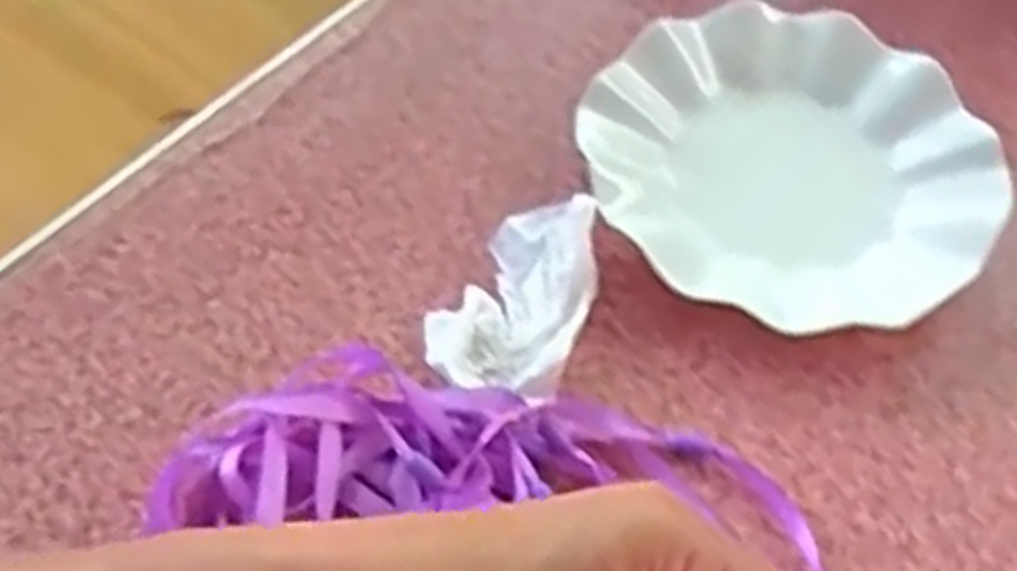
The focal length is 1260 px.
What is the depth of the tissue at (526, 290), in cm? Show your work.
Endpoints: (576, 194), (490, 389)
Real size ~ 8.9 cm
Size in the image = sqrt((576 - 490)**2 + (389 - 194)**2) = 213 px
Depth = focal length * real size / size in the image = 1260 * 8.9 / 213 = 52.6 cm
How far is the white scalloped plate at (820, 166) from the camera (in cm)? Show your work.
Endpoints: (583, 166), (1010, 168)
Real size ~ 19.5 cm
Size in the image = sqrt((1010 - 583)**2 + (168 - 166)**2) = 427 px
Depth = focal length * real size / size in the image = 1260 * 19.5 / 427 = 57.5 cm
